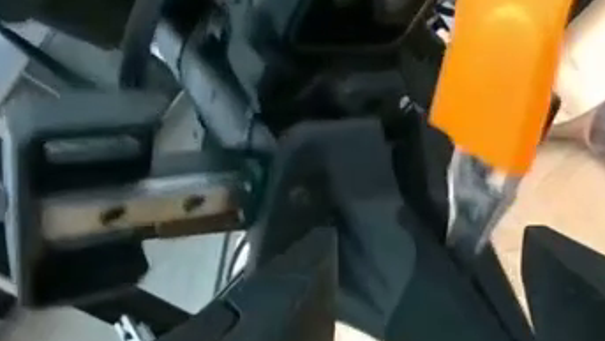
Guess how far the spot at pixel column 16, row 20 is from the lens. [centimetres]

18.5

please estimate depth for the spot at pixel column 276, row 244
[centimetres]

15.2

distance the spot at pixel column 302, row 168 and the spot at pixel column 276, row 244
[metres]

0.022

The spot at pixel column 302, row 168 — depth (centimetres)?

14.5

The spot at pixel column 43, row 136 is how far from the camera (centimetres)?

12.2

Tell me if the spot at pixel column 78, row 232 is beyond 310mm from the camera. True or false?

false

